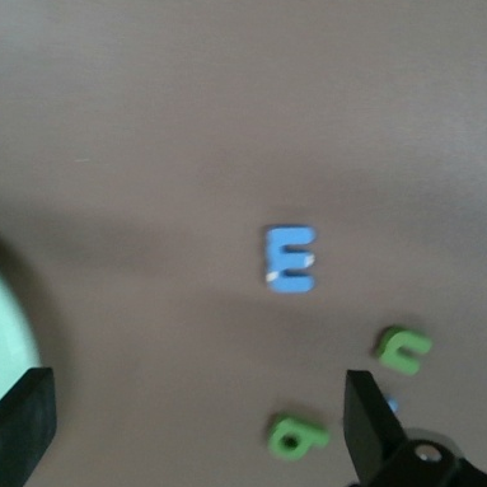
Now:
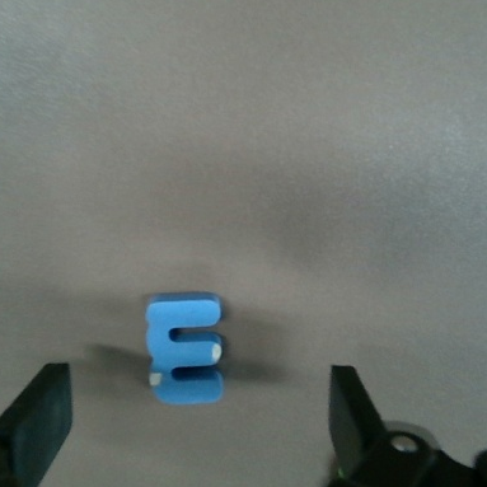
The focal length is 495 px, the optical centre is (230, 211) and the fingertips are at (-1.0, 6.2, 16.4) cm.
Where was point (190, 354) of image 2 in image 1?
[294, 261]
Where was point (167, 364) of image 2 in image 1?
[279, 266]
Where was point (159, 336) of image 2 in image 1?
[275, 249]
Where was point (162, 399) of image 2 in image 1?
[275, 290]
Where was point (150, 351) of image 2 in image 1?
[270, 258]
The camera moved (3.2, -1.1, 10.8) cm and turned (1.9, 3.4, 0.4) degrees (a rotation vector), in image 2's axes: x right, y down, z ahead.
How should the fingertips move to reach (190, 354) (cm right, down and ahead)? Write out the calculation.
Same point in image 1: (294, 261)
Lens distortion: small
With the camera's turn undone = (294, 261) rotated by (-1.9, -3.4, -0.4) degrees = (265, 277)
Parallax in y = 277 - 354 = -77 px
Pixels from centre = 277 - 211 = 66 px
Depth = (focal length * move down - pixels from centre * move ahead) / parallax = (495 * (-1.1) - 66 * 10.8) / (-77) = (-544.5 - 712.8) / (-77) = -1257.3 / (-77) = 16.3 cm
Right of the camera = (x - centre x) * depth / focal length = (190 - 230) * 16.3 / 495 = -1.3 cm
Down from the camera = (y - centre y) * depth / focal length = (354 - 211) * 16.3 / 495 = 4.7 cm
Offset = (right, down, depth) - fingertips = (-1.3, 4.7, 16.3) - (-1.0, 6.2, 16.4) = (-0.3, -1.5, -0.1) cm
Between the fingers? maybe
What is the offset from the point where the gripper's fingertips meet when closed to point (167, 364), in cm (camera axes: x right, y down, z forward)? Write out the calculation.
Same point in image 1: (279, 266)
Lens distortion: small
With the camera's turn undone = (279, 266) rotated by (-1.9, -3.4, -0.4) degrees = (250, 282)
Parallax in x = 250 - 167 = 83 px
Pixels from centre = 250 - 230 = 20 px
Depth = (focal length * move right - pixels from centre * move ahead) / parallax = (495 * 3.2 - 20 * 10.8) / 83 = (1584 - 216) / 83 = 1368 / 83 = 16.5 cm
Right of the camera = (x - centre x) * depth / focal length = (167 - 230) * 16.5 / 495 = -2.1 cm
Down from the camera = (y - centre y) * depth / focal length = (364 - 211) * 16.5 / 495 = 5.1 cm
Offset = (right, down, depth) - fingertips = (-2.1, 5.1, 16.5) - (-1.0, 6.2, 16.4) = (-1.1, -1.1, 0.1) cm
Between the fingers? maybe
